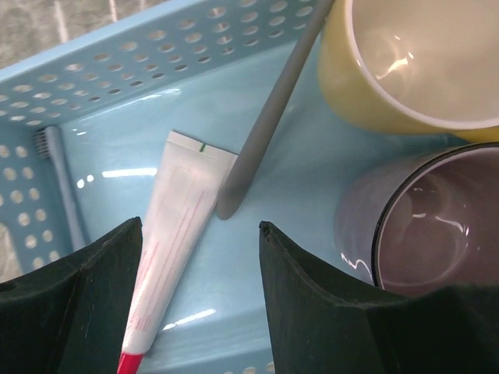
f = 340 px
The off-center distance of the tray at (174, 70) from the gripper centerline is 17 mm to the left.
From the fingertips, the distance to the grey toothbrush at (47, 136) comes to 147 mm.
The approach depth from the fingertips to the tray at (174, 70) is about 107 mm.
